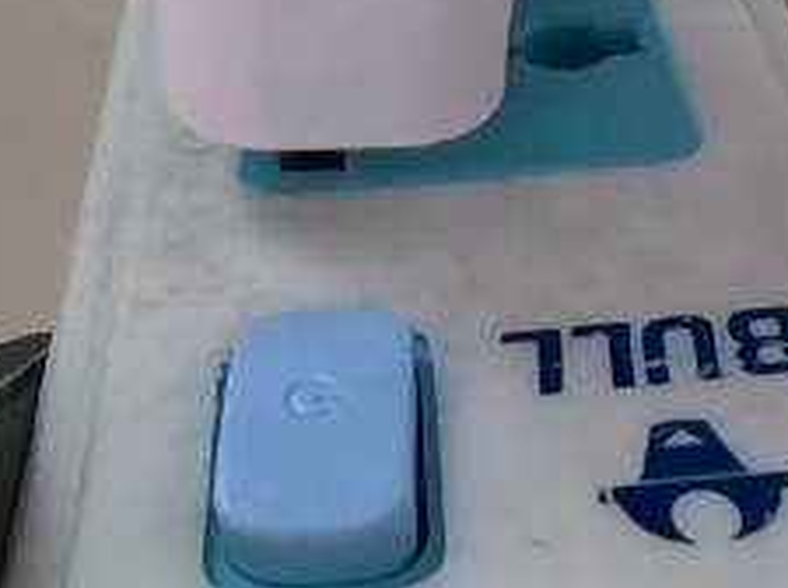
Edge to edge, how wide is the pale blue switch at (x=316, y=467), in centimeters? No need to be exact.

1

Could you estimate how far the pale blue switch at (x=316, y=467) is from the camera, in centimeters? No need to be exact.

7

